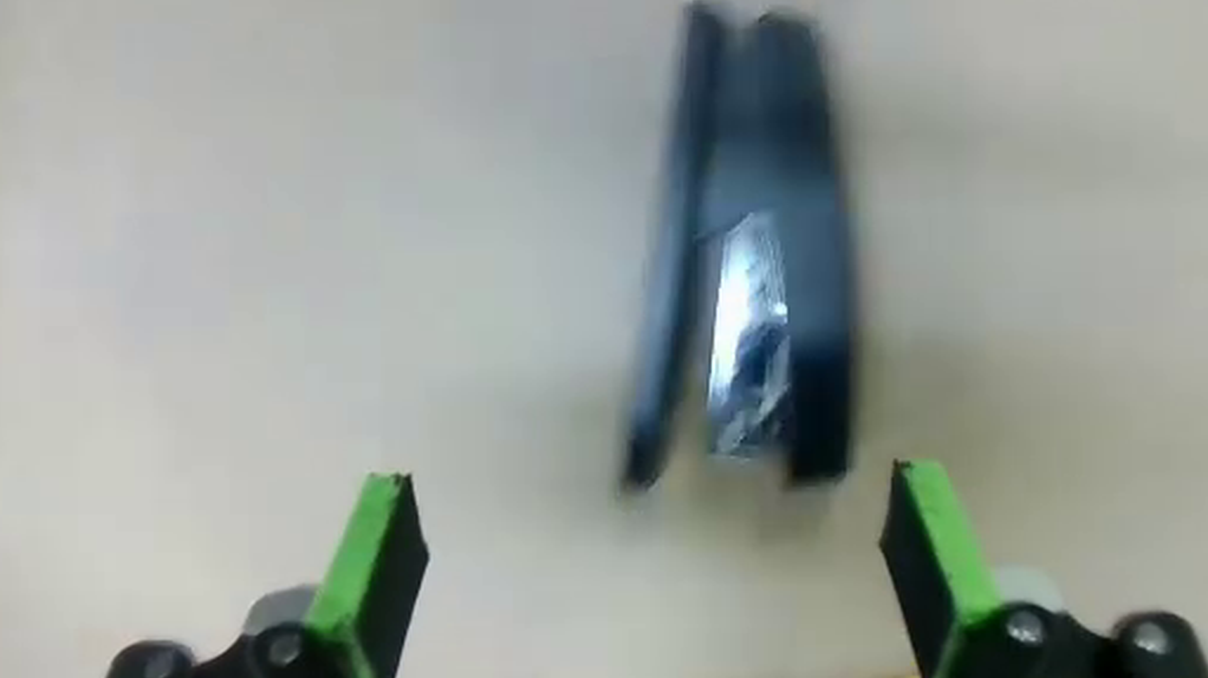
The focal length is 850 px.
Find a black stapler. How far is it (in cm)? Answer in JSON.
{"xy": [752, 239], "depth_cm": 20.2}
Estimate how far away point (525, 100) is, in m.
0.241
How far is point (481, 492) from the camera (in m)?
0.245
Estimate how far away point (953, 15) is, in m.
0.213
